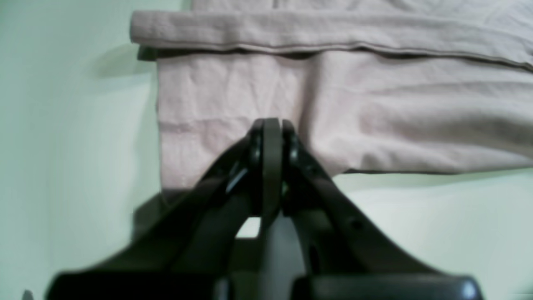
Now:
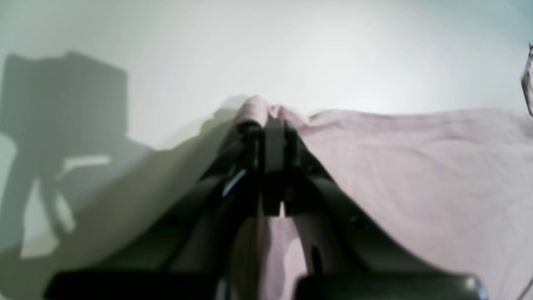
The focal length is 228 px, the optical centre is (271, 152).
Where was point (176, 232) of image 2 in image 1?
on the gripper
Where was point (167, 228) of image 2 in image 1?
on the gripper
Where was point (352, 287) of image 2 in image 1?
on the gripper
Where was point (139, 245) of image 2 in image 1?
on the gripper
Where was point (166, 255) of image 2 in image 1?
on the gripper
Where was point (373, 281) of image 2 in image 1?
on the gripper
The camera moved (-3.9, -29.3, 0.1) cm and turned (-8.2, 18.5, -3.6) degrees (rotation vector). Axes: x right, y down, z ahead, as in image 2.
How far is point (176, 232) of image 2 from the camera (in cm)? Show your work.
In image 1: it moves with the camera, so can't triangulate
Depth by eye: about 5.8 cm
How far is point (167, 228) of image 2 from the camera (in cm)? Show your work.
In image 1: it moves with the camera, so can't triangulate
Depth by eye: about 6.0 cm
